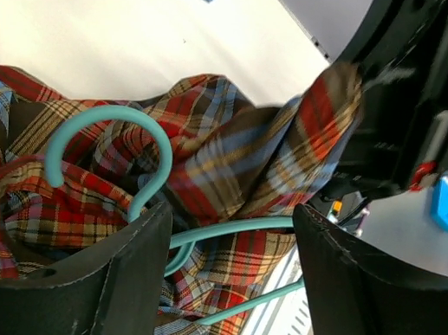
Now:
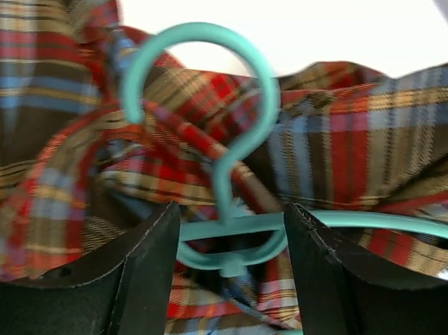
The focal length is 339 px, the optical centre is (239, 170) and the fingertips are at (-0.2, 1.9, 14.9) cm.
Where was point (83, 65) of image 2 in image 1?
out of view
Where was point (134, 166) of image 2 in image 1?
[33, 214]
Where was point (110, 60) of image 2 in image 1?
out of view
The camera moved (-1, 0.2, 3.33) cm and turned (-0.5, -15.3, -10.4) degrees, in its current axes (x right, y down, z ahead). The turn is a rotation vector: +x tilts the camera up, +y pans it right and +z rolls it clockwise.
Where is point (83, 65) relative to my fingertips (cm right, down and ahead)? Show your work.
Same point in image 1: out of view, so can't triangulate
Depth ≈ 22.9 cm
Right of the camera = (x - centre x) × depth / focal length = (83 - 239) × 22.9 / 339 = -10.5 cm
Down from the camera = (y - centre y) × depth / focal length = (65 - 170) × 22.9 / 339 = -7.1 cm
From the fingertips = (right, down, depth) - fingertips = (-10.5, -7.1, 22.9) - (-0.2, 1.9, 14.9) = (-10.3, -9.0, 8.0) cm
If I closed now, would that point be between the fingertips? no
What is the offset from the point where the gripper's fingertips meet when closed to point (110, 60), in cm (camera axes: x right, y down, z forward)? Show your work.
Same point in image 1: out of view, so can't triangulate
Depth ≈ 23.0 cm
Right of the camera = (x - centre x) × depth / focal length = (110 - 239) × 23.0 / 339 = -8.8 cm
Down from the camera = (y - centre y) × depth / focal length = (60 - 170) × 23.0 / 339 = -7.5 cm
From the fingertips = (right, down, depth) - fingertips = (-8.8, -7.5, 23.0) - (-0.2, 1.9, 14.9) = (-8.6, -9.4, 8.1) cm
If I closed now, would that point be between the fingertips? no
